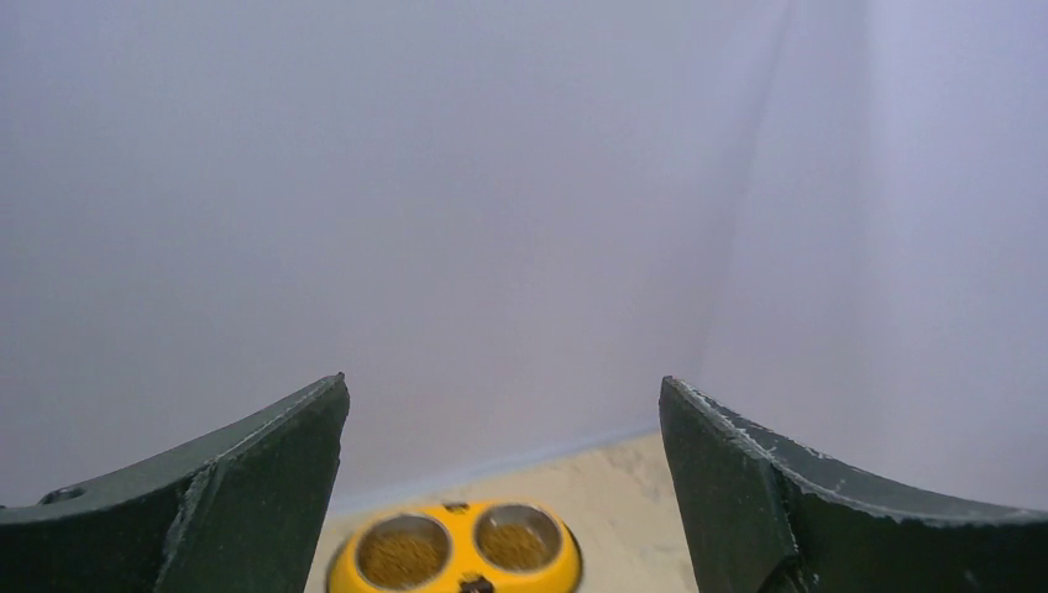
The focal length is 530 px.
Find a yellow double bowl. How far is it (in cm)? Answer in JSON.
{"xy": [449, 525], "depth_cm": 81.3}
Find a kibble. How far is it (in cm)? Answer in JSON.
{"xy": [398, 555], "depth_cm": 78.2}
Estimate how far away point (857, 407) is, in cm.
89.0
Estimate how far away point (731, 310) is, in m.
1.11
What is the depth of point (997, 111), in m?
0.69
